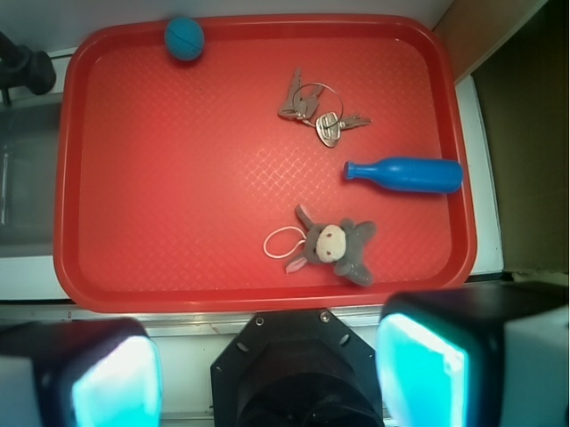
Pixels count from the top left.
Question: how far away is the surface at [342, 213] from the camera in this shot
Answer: 301 mm

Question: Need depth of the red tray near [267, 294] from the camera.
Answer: 282 mm

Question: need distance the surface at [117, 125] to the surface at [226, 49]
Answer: 145 mm

